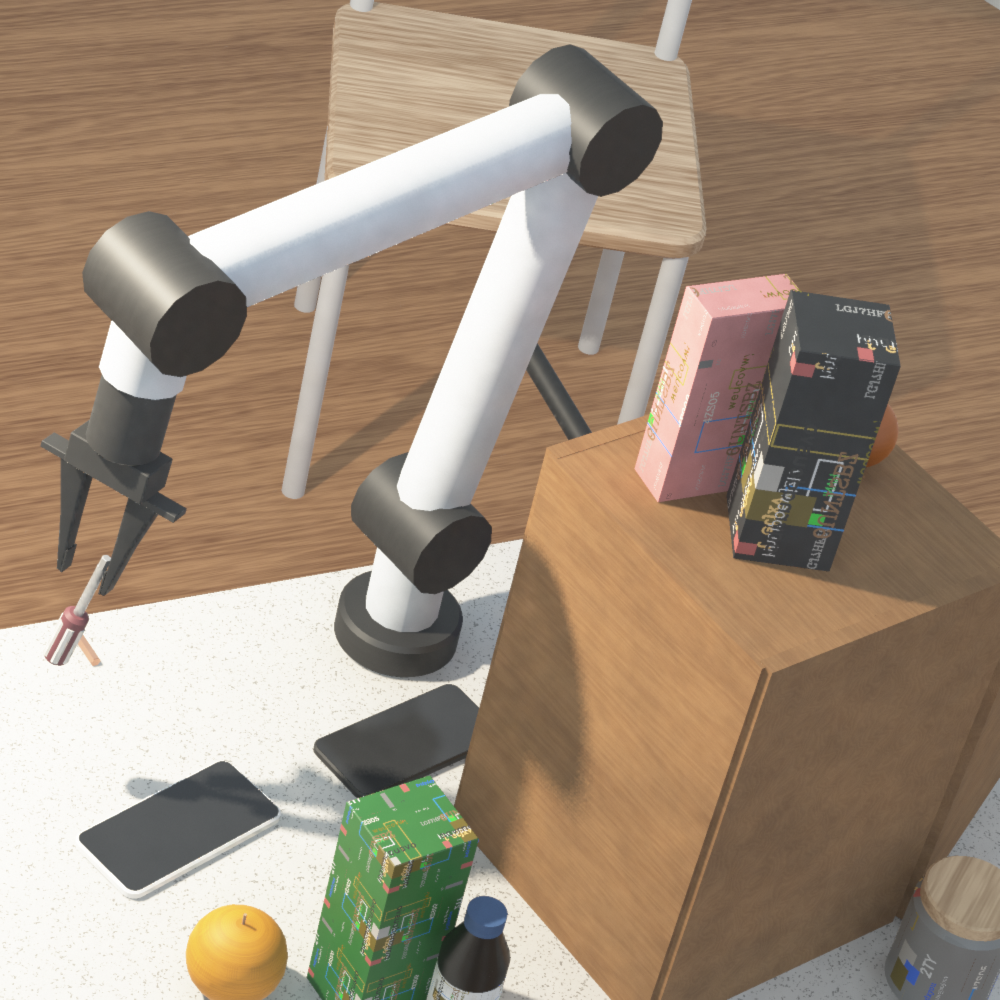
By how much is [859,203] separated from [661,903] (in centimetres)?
234.0

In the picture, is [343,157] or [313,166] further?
[313,166]

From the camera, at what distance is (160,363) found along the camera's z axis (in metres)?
2.152

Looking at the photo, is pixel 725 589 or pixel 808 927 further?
pixel 808 927

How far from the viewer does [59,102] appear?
4.271 metres

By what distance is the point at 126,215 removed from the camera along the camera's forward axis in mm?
4097

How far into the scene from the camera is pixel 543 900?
7.911 feet

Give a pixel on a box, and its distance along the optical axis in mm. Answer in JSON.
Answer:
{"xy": [391, 894], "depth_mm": 2189}

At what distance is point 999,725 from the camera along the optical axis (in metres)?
2.450

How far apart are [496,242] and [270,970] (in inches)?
23.34

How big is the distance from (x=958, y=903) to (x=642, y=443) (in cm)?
45.3

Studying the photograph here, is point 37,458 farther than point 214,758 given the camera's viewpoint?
Yes

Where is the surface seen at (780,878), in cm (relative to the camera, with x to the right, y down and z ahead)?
(21.2, 28.6, 231.7)

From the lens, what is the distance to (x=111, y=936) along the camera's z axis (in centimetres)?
232.4

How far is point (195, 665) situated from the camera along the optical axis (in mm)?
2567

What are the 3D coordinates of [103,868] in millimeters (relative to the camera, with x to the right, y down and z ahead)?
(-306, 284, 2365)

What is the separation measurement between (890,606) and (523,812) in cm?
37.7

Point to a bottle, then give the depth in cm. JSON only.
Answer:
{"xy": [473, 955], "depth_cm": 221.8}

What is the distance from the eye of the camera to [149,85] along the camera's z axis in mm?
4347
